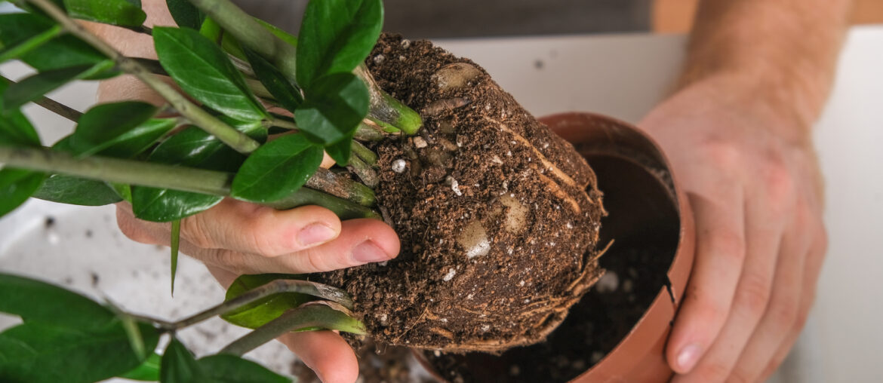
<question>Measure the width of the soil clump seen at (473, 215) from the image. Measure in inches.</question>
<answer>5.4 in</answer>
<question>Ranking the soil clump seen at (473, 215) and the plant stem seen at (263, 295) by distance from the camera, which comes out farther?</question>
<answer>the soil clump</answer>
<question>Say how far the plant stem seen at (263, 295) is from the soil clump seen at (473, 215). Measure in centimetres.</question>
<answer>9.9 cm</answer>
